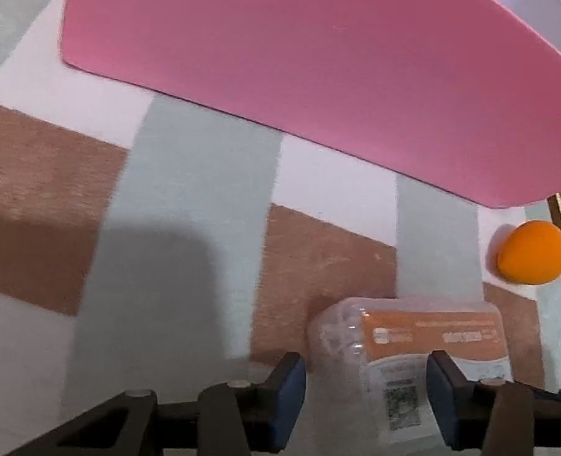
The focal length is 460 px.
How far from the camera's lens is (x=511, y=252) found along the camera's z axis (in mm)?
237

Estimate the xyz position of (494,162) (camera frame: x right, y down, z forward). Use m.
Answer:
(0.112, -0.036, 0.224)

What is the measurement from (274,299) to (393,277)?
64 millimetres

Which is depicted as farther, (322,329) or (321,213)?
(321,213)

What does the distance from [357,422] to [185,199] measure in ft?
0.34

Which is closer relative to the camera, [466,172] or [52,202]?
[52,202]

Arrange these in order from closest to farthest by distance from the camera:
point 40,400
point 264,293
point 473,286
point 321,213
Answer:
1. point 40,400
2. point 264,293
3. point 321,213
4. point 473,286

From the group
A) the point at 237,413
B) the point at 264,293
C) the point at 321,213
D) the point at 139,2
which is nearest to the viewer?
the point at 237,413

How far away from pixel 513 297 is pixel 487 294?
26 millimetres

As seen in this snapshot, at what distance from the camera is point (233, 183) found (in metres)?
0.19

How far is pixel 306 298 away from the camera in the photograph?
0.607 feet

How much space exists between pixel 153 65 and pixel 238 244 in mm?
82

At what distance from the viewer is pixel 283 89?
188 mm

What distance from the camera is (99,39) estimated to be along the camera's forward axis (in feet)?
0.53

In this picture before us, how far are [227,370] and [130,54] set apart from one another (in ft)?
0.42

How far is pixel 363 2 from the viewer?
0.14 metres

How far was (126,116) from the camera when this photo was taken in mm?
180

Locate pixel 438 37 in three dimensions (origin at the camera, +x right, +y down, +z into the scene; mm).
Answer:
(56, -72, 155)

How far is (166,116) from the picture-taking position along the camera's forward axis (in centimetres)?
18.9

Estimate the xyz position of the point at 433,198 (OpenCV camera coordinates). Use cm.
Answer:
(8.5, -1.7, 24.8)

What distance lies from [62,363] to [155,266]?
0.160 feet

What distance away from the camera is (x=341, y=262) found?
201 mm
